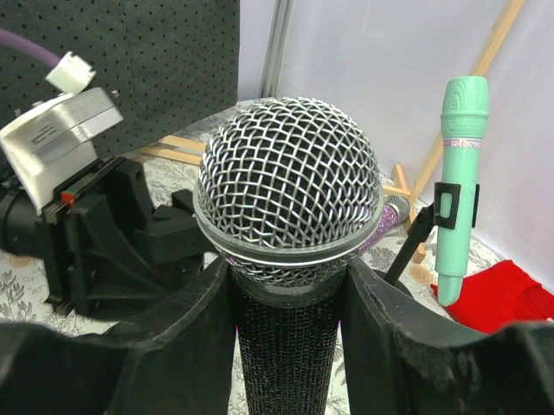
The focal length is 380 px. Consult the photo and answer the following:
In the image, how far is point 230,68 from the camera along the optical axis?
28.81 inches

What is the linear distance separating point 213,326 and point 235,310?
0.089ft

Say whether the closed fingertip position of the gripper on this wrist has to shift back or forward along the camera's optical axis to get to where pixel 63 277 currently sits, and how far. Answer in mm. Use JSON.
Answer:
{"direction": "forward", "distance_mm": 107}

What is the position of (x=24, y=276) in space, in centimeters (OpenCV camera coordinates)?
(-29.4, 8.1, 44.3)

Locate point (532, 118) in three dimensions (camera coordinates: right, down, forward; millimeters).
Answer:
(410, -142, 580)

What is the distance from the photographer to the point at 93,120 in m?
0.215

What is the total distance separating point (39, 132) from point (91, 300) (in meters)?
0.119

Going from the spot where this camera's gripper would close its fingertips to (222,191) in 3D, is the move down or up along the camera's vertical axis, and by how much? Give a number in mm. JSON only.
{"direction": "up", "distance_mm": 24}

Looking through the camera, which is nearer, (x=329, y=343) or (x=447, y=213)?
(x=329, y=343)

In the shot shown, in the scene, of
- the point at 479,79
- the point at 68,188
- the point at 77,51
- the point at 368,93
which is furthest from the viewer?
the point at 368,93

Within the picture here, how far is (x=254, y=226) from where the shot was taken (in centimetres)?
9.0

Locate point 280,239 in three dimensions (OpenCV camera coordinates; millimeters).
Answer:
(1, 8, 90)

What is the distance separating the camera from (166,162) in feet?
2.200

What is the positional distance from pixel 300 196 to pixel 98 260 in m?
0.211

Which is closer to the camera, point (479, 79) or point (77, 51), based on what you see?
point (479, 79)

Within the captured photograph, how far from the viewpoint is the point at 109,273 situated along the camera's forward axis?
26.3 cm

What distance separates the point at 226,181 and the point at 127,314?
231 mm

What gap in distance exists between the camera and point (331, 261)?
0.095 metres

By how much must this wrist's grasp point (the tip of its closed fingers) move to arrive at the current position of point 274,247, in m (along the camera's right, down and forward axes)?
(-0.005, -0.010, -0.058)

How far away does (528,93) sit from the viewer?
0.575m

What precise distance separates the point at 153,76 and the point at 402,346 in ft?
2.050

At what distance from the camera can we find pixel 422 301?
53.2 cm

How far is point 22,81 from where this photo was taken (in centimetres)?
46.0

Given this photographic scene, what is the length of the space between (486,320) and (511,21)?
39.9 cm

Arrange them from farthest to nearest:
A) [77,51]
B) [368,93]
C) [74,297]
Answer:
[368,93] > [77,51] > [74,297]

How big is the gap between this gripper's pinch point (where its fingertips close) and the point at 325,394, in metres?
0.061

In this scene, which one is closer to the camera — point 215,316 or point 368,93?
point 215,316
